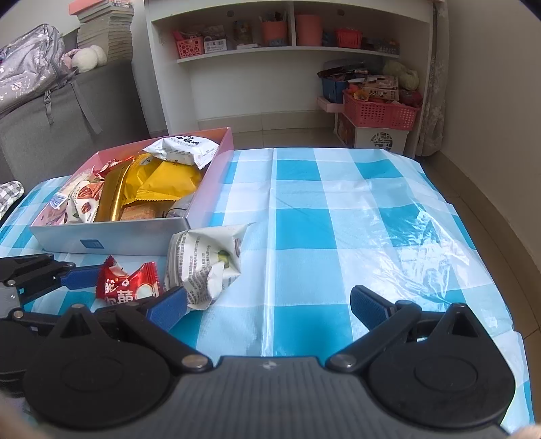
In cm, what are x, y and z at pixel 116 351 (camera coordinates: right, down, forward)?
(-4.1, 3.3, 5.3)

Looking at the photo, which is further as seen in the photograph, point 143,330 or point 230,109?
point 230,109

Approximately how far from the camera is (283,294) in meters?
0.19

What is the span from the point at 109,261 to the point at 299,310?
15.6 cm

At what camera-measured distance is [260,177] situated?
0.31 meters

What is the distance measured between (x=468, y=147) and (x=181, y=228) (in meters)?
0.96

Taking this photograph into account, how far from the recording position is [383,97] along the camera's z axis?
747 millimetres

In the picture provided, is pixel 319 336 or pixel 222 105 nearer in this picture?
pixel 319 336

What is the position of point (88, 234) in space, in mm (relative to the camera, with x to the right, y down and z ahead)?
(-183, 5, 208)

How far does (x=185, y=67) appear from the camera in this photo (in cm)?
91.8

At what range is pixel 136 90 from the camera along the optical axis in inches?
36.33

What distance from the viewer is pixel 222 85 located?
1064 mm

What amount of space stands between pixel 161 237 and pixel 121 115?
95.2 cm

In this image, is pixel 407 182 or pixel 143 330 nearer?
pixel 143 330

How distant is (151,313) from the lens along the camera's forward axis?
90 mm

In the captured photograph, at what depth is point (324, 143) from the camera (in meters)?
1.09

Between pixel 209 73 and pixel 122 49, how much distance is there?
0.45m
